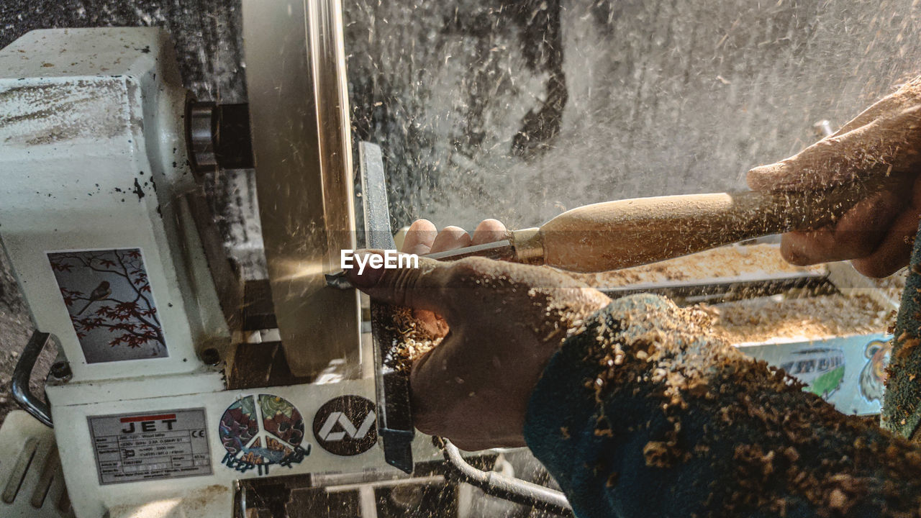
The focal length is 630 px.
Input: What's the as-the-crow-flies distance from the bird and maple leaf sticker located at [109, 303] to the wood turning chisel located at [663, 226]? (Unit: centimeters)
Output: 36.6 cm
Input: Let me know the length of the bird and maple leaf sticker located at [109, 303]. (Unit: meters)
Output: 0.086 m
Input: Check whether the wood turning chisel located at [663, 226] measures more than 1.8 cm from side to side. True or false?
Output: true
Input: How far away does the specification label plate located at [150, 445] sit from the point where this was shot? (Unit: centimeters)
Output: 47.1 cm
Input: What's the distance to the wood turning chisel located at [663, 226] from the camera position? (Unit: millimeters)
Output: 390 mm
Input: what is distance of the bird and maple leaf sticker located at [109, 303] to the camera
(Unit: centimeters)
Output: 42.4 cm
